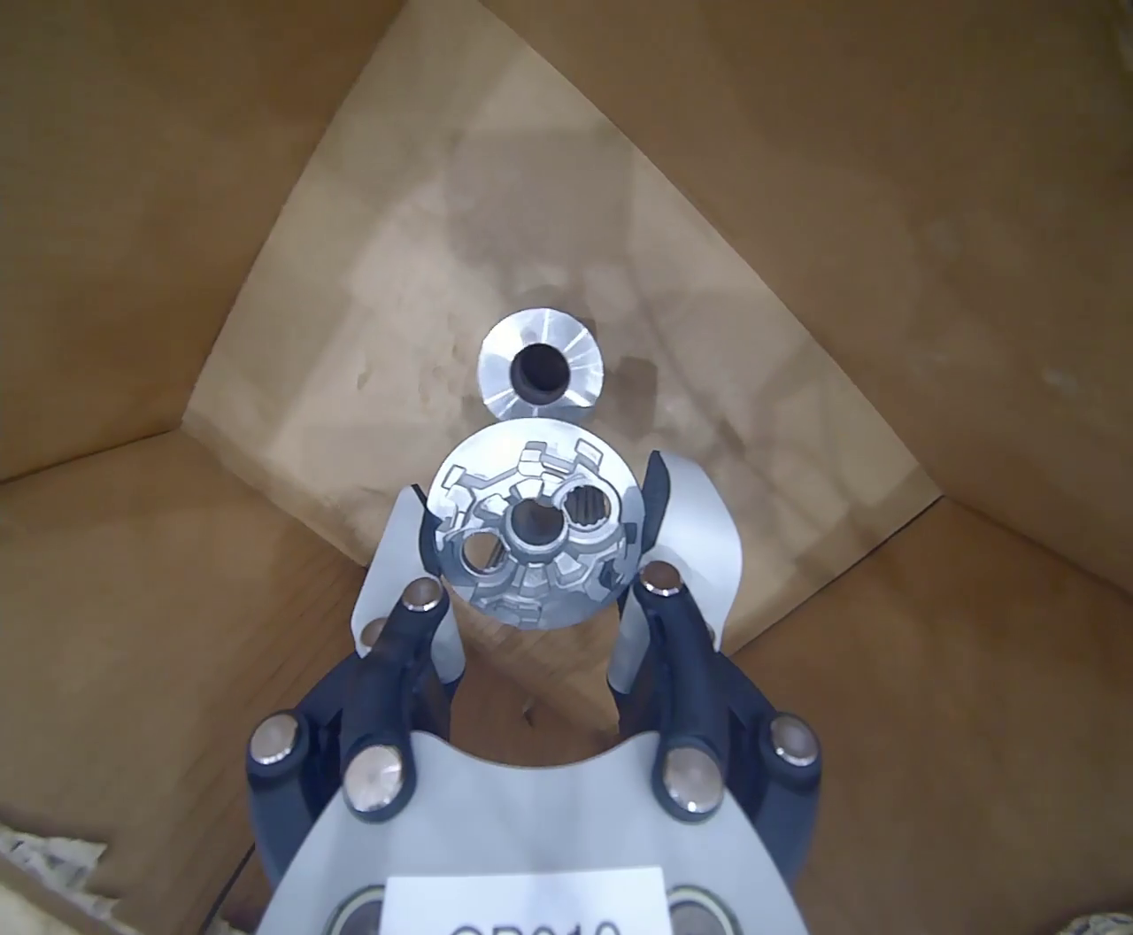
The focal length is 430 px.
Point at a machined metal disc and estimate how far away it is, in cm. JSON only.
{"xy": [530, 542], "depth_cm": 10.9}
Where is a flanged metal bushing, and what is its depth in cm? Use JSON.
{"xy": [542, 371], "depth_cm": 13.9}
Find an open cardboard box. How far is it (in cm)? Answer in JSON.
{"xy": [177, 223], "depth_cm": 12.8}
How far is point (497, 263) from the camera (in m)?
0.17
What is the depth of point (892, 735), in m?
0.14
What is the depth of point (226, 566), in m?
0.17
